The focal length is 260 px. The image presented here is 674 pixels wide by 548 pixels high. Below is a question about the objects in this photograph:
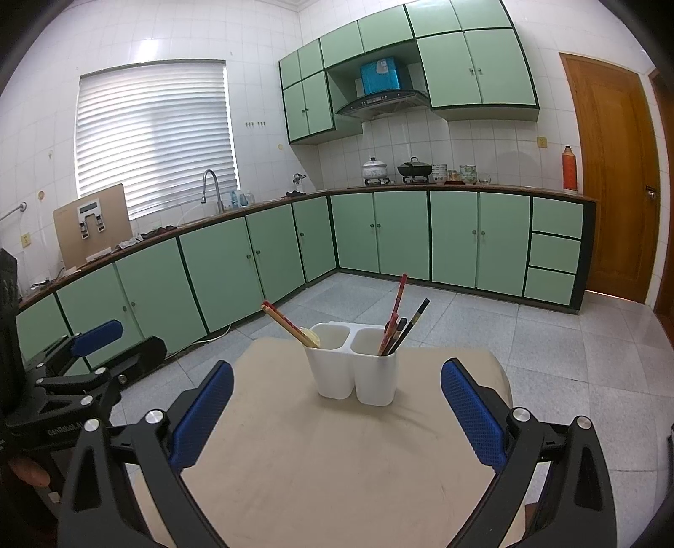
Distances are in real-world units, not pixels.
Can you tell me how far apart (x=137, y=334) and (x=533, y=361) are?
2.221 metres

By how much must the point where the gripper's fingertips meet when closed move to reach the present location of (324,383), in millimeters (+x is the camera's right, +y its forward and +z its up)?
(-22, 296, -131)

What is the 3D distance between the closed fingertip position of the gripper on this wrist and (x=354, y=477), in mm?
278

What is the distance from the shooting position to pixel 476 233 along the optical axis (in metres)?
1.552

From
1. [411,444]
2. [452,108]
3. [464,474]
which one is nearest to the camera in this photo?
[464,474]

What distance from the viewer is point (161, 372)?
130.7cm

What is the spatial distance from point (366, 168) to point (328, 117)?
61.9 centimetres

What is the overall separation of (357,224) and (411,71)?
5.346 ft

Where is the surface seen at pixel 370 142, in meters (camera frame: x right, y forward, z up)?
(0.339, 2.340, 1.471)

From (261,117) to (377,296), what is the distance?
2077 mm

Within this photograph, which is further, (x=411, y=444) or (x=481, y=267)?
(x=481, y=267)

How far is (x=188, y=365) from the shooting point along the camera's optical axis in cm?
137.1

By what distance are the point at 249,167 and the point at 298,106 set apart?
2.721 feet

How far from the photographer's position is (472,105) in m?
1.253

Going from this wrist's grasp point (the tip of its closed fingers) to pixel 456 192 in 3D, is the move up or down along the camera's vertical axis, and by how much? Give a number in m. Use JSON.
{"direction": "up", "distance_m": 0.671}

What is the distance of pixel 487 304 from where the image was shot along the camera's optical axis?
1586 millimetres

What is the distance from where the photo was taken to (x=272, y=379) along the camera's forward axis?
506mm

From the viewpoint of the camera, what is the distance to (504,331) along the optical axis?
1.281 m

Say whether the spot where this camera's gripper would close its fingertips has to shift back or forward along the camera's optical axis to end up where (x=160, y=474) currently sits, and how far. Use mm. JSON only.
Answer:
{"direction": "back", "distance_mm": 85}

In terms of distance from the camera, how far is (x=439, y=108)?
1.413m

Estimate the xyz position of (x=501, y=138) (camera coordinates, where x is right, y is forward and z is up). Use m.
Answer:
(1.343, 1.534, 1.210)

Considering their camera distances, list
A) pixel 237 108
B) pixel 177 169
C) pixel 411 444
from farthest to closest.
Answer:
pixel 237 108
pixel 177 169
pixel 411 444

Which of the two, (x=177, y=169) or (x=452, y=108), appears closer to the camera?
(x=452, y=108)

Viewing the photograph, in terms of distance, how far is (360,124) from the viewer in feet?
7.440

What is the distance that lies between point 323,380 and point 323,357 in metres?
0.057

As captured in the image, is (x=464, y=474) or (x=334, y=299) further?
(x=334, y=299)

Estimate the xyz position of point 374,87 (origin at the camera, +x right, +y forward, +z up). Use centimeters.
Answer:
(32.5, 174.7, 173.2)
